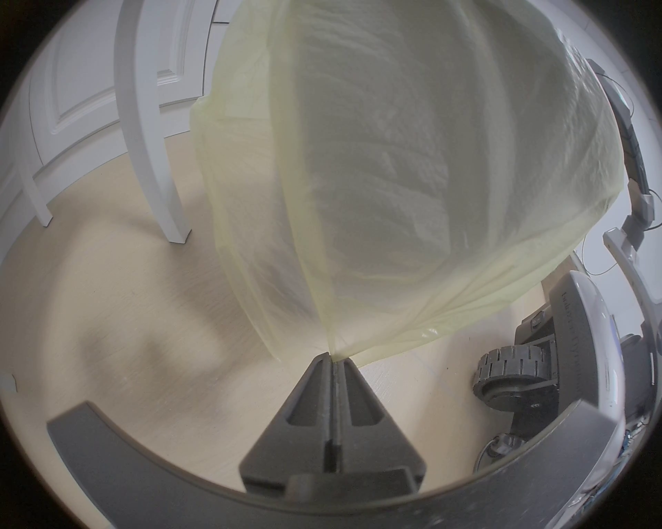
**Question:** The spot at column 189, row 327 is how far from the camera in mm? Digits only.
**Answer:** 147

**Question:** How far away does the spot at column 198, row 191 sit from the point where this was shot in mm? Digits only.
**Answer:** 234

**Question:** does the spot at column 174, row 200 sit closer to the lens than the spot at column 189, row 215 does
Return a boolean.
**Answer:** true

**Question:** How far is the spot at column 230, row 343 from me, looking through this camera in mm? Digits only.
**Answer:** 156

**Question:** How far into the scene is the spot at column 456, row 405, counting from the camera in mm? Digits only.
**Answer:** 195

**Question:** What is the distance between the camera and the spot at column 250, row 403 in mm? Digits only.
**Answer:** 134

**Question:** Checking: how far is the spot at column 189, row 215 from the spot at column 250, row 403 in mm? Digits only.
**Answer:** 250

